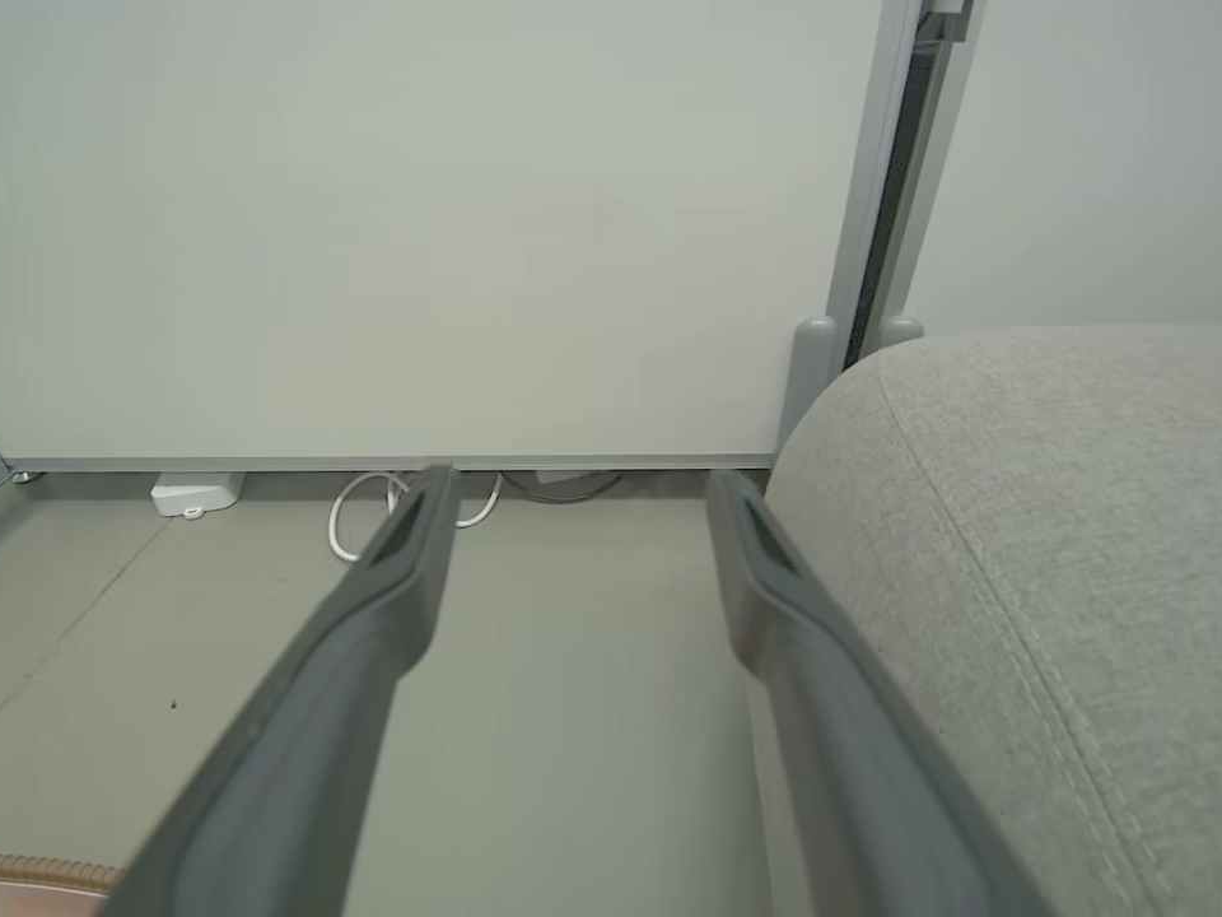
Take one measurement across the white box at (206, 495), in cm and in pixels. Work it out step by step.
Physical size ≈ 9.8 cm
Opposite edges: (152, 497), (238, 495)
Size in the image = sqrt((238 - 152)^2 + (497 - 495)^2) = 86 px
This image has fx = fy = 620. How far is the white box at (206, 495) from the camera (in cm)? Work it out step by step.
Distance = focal length * physical size / size in the image = 620 * 9.8 / 86 = 70.7 cm
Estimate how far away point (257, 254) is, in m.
0.57
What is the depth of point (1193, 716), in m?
0.14
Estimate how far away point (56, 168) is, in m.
0.53
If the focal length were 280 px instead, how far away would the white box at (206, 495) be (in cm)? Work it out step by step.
Distance = focal length * physical size / size in the image = 280 * 9.8 / 86 = 31.9 cm
